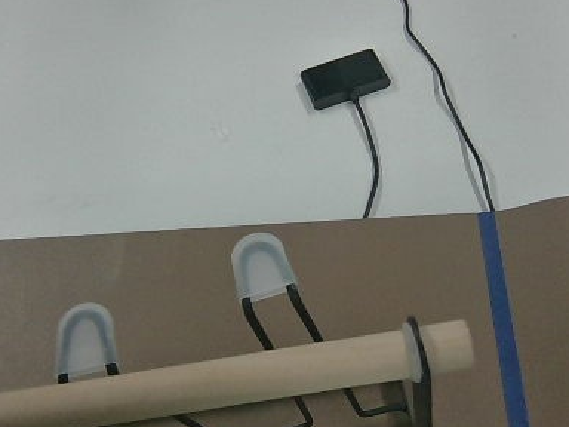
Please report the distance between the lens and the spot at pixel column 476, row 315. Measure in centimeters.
Around 38.4 centimeters.
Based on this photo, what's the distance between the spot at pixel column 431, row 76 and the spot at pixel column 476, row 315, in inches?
My estimate is 12.3 inches.
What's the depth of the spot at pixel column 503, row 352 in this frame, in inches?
Looks like 14.5 inches.
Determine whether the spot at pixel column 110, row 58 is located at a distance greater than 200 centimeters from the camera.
no
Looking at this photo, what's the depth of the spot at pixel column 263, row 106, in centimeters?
I'd estimate 64.2 centimeters.
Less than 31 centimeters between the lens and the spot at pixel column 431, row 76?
no
